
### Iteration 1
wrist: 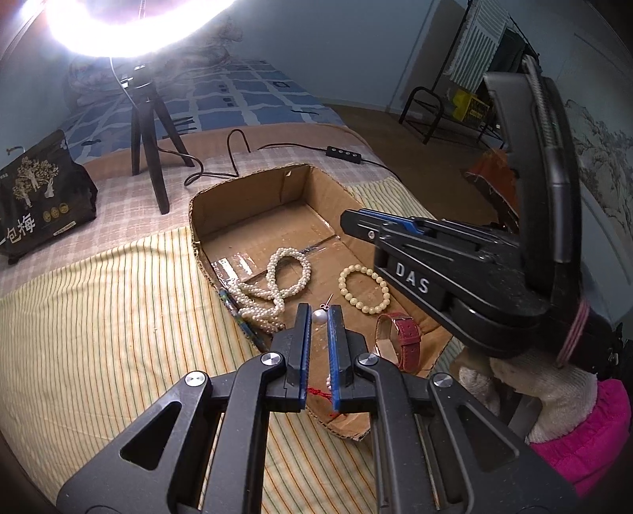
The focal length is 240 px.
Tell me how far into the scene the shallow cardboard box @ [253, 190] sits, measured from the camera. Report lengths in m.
0.277
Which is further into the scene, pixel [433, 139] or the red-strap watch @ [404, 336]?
pixel [433, 139]
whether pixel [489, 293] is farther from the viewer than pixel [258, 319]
no

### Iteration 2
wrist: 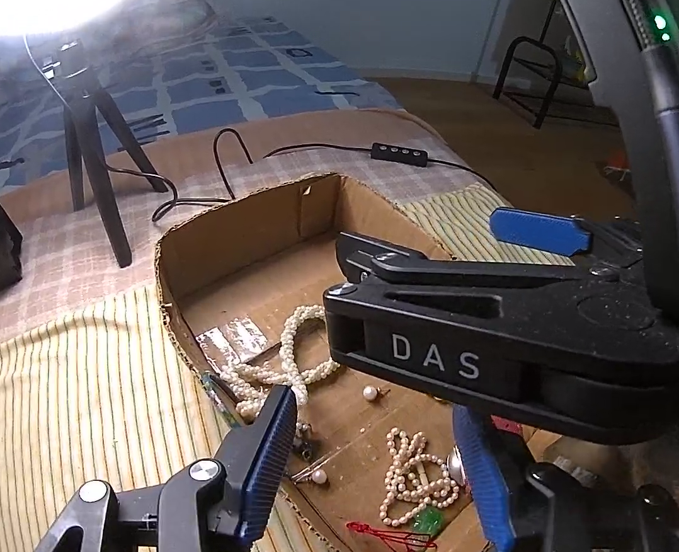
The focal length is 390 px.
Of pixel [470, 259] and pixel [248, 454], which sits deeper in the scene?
pixel [470, 259]
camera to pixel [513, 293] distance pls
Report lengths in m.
0.076
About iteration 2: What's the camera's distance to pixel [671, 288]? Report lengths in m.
0.053
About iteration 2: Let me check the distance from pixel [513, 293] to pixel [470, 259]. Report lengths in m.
0.283
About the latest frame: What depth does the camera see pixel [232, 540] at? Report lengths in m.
0.064
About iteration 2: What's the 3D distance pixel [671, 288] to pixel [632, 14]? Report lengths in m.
0.053
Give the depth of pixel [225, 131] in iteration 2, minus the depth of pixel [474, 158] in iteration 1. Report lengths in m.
-1.295
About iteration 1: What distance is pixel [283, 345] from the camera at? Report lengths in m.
0.088
